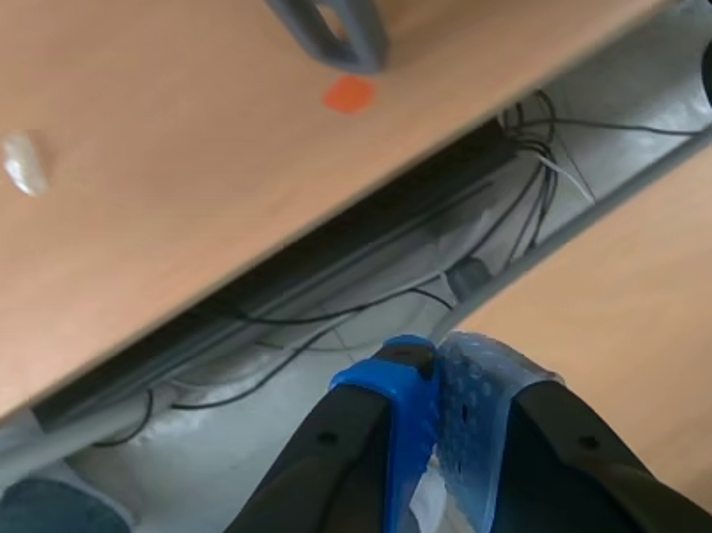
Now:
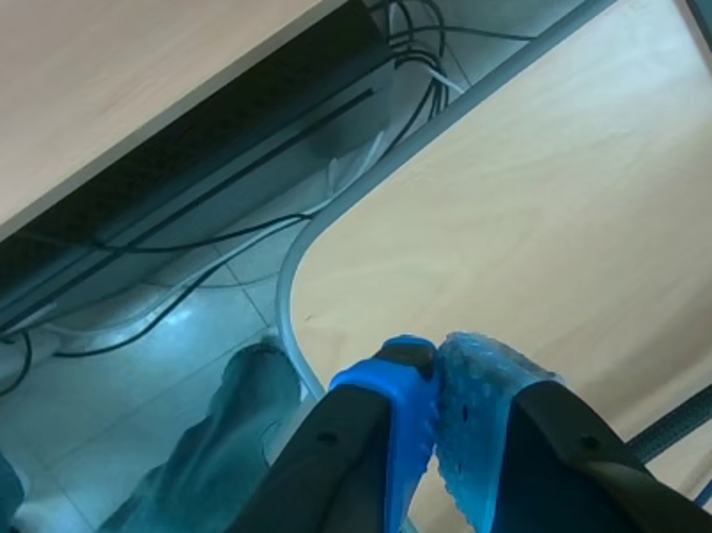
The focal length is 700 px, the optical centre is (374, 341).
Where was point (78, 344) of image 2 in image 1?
[193, 397]
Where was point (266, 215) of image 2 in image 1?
[378, 287]
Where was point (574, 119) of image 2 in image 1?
[696, 229]
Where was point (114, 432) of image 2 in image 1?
[218, 483]
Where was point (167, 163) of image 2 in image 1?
[307, 247]
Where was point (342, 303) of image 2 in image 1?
hidden
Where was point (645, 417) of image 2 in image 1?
out of view
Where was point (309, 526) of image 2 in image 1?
on the gripper
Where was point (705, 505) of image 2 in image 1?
out of view
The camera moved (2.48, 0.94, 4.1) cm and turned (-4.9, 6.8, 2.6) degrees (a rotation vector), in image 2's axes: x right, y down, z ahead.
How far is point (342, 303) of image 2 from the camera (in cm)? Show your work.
Same point in image 1: hidden, so can't triangulate
Estimated depth ≈ 34.2 cm
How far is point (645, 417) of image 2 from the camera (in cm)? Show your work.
Same point in image 1: out of view, so can't triangulate
Estimated depth ≈ 35.1 cm
